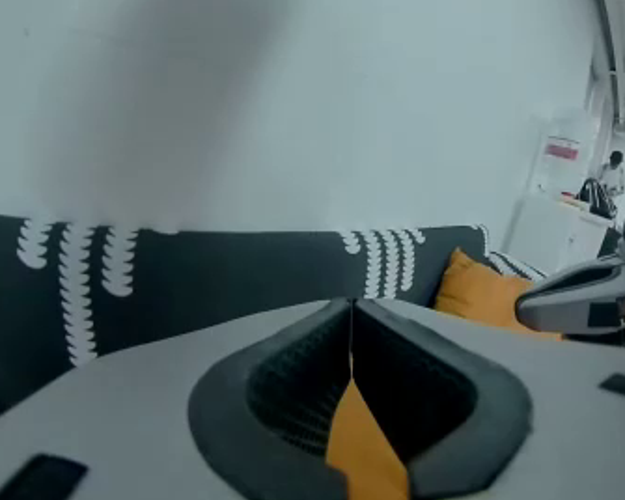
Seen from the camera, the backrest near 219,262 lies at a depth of 20.1 inches.
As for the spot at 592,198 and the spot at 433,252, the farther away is the spot at 592,198.
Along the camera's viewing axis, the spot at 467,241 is 37.9 inches out.
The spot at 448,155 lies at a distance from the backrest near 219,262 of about 28.7 inches.
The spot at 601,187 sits 66.5 inches from the camera.
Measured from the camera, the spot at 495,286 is 30.6 inches away.
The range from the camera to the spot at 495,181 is 41.2 inches.
